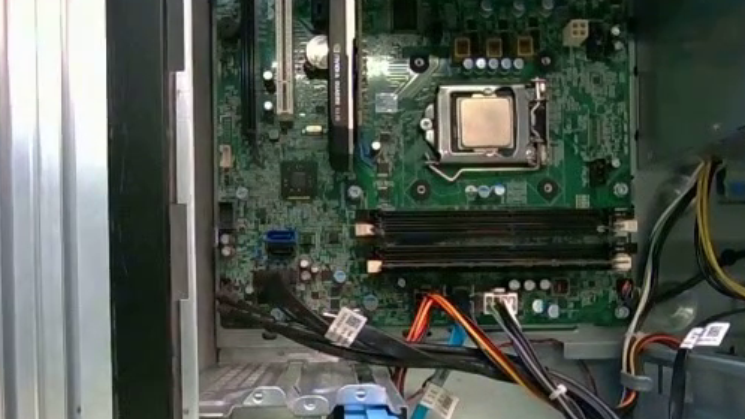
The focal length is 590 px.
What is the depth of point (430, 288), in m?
0.325
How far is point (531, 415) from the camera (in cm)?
36.7
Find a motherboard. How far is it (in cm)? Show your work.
Location: (421, 95)
Edges: (217, 129), (630, 129)
Size in pixels = 630 - 217 = 413 px
Actual size: about 24.3 cm
Distance from the camera = focal length * actual size / size in pixels = 590 * 24.3 / 413 = 34.7 cm
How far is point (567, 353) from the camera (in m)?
0.354
